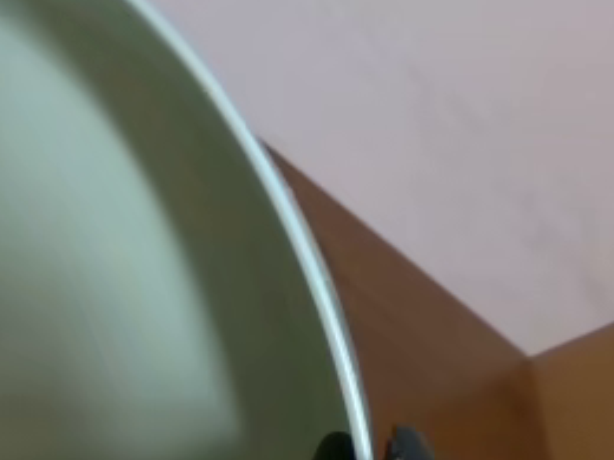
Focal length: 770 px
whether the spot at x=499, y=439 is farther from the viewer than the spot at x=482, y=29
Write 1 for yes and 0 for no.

1

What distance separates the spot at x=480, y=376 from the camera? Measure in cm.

79.8 centimetres

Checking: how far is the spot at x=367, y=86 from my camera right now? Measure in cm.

64.2 centimetres

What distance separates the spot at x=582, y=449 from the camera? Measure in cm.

83.8 centimetres

